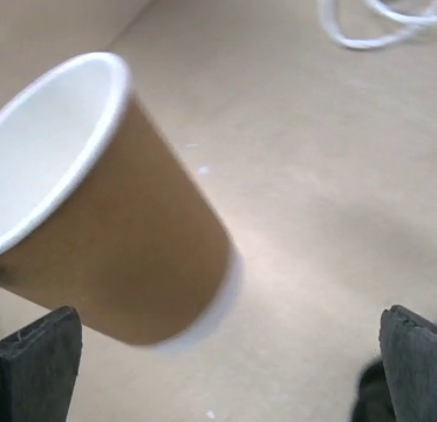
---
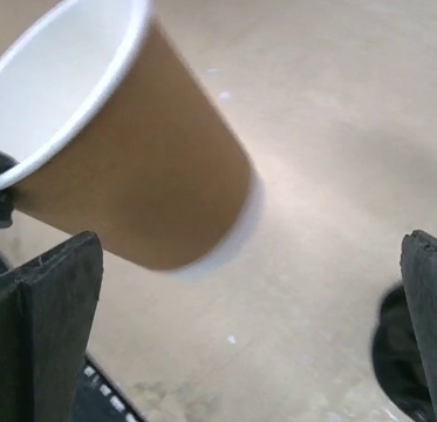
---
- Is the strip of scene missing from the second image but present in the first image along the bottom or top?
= top
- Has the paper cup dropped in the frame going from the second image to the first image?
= yes
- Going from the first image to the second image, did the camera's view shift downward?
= yes
